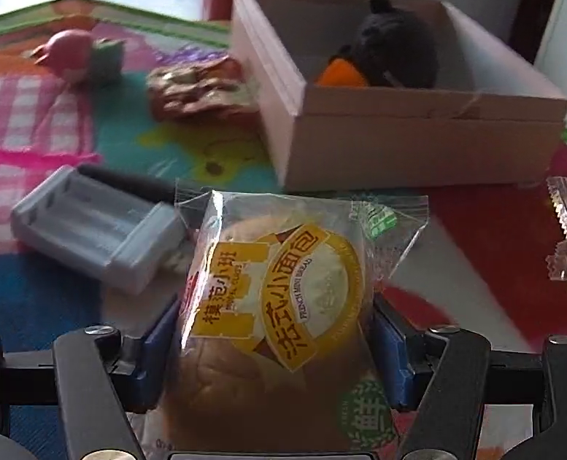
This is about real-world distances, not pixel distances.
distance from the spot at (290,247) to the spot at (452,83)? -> 40.6 centimetres
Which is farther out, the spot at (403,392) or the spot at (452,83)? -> the spot at (452,83)
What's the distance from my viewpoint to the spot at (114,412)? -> 7.5 centimetres
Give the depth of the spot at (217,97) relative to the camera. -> 36.1 centimetres
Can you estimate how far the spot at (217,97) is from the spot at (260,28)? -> 5.6 centimetres
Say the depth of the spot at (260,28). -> 35.3 centimetres
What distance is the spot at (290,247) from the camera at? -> 12.3 centimetres
